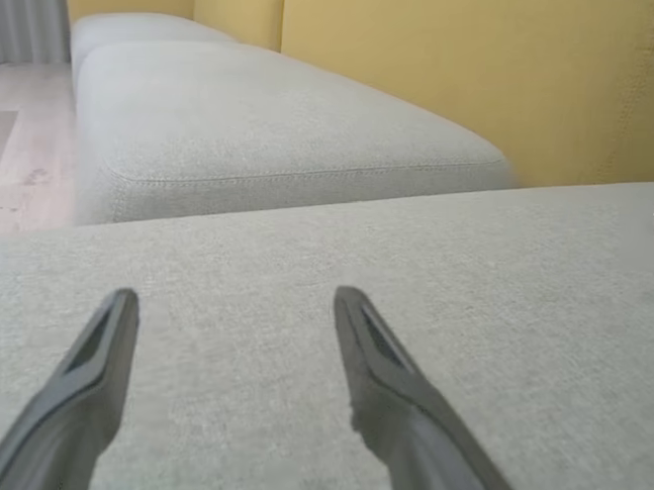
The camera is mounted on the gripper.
Pixel (109,9) is at a depth of 242.2 centimeters.
Pixel (543,450) lies at roughly 17.9 centimeters from the camera.
The camera sees pixel (1,410) at a depth of 15.4 centimeters.
The vector from pixel (210,147) to pixel (238,338) has a length of 38.5 centimeters.
Pixel (337,70) is at a depth of 122.7 centimeters.
From the lens, pixel (238,338) is about 21.1 centimeters away.
